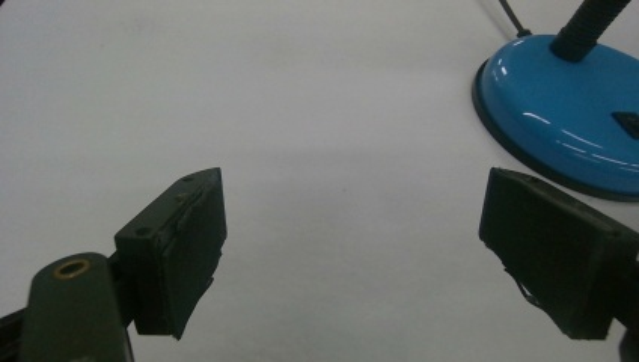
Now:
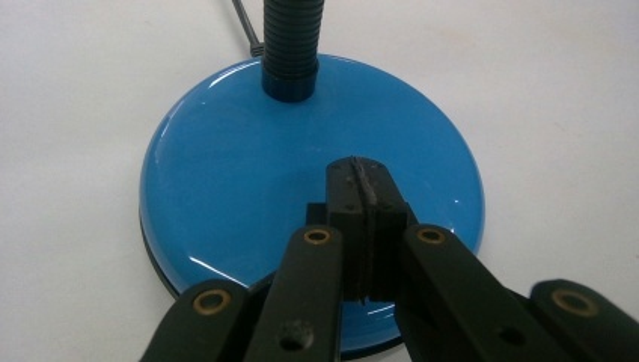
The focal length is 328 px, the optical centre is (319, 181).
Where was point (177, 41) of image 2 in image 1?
[459, 23]
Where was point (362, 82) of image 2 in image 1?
[614, 58]
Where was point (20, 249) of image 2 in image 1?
[416, 109]
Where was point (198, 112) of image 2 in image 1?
[517, 56]
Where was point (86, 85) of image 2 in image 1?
[416, 38]
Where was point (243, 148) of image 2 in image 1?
[550, 78]
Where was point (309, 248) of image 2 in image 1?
on the gripper
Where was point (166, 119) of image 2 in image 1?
[498, 57]
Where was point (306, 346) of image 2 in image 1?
on the gripper
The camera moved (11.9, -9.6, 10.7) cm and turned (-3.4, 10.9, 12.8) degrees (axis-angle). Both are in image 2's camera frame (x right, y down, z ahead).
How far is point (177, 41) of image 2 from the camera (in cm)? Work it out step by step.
In image 1: (459, 23)
Lens distortion: small
With the camera's turn undone = (459, 23) rotated by (3.4, -10.9, -12.8) degrees = (355, -13)
Shift in x = 355 - 177 = 178 px
Pixels from centre = 355 - 319 = 36 px
Depth = (focal length * move right - pixels from centre * move ahead) / shift = (328 * 11.9 - 36 * 10.7) / 178 = (3903.2 - 385.2) / 178 = 3518 / 178 = 19.8 cm
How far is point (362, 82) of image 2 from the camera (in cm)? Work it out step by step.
In image 1: (614, 58)
Lens distortion: small
With the camera's turn undone = (614, 58) rotated by (3.4, -10.9, -12.8) degrees = (492, 3)
Shift in x = 492 - 362 = 130 px
Pixels from centre = 492 - 319 = 173 px
Depth = (focal length * move right - pixels from centre * move ahead) / shift = (328 * 11.9 - 173 * 10.7) / 130 = (3903.2 - 1851.1) / 130 = 2052.1 / 130 = 15.8 cm
